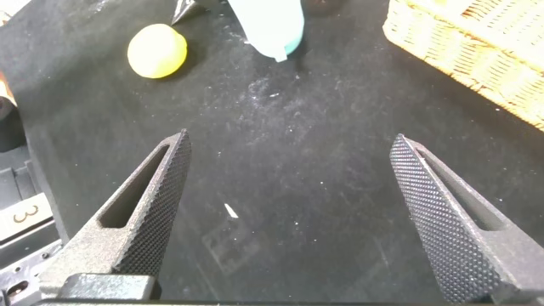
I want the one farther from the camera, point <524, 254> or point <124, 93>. Point <124, 93>.
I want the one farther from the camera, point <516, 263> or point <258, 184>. Point <258, 184>.
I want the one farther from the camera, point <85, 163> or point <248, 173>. Point <85, 163>.
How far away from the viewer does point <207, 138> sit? 35.0 centimeters.
